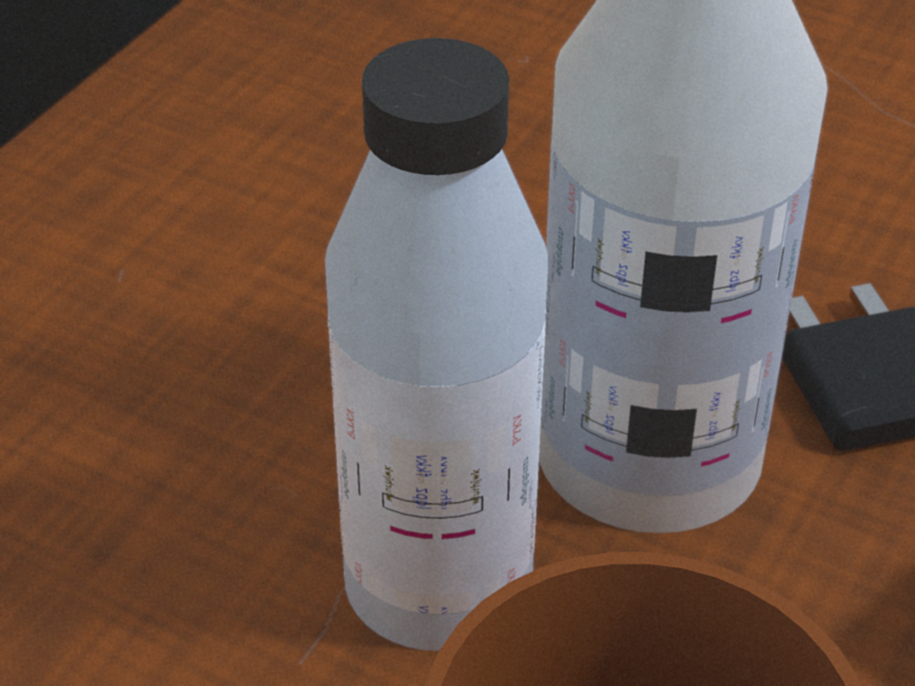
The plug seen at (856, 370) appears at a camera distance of 515 mm.
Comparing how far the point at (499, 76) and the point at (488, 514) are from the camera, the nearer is the point at (499, 76).
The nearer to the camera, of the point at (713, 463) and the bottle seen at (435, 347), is the bottle seen at (435, 347).
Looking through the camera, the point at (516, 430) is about 416 mm away.
